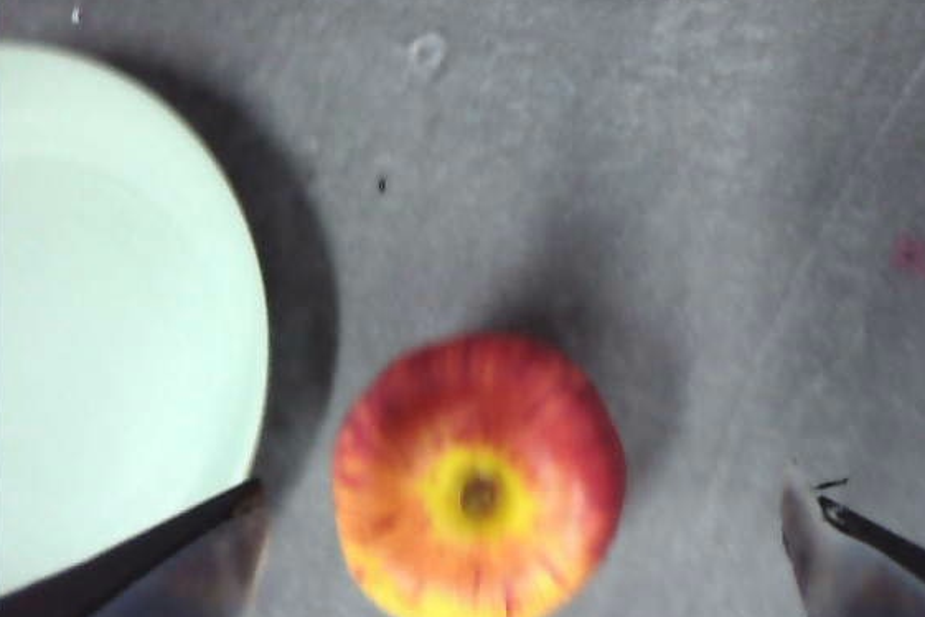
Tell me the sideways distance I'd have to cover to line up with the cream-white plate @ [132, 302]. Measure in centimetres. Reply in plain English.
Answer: The arm's lateral step to align the jaws with the cream-white plate @ [132, 302] is 13.1 centimetres to the left.
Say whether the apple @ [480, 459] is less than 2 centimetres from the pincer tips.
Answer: Nope
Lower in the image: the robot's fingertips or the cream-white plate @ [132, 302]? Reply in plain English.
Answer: In the image, the robot's fingertips appear lower than the cream-white plate @ [132, 302].
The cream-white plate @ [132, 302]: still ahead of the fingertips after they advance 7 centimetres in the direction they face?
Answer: Yep
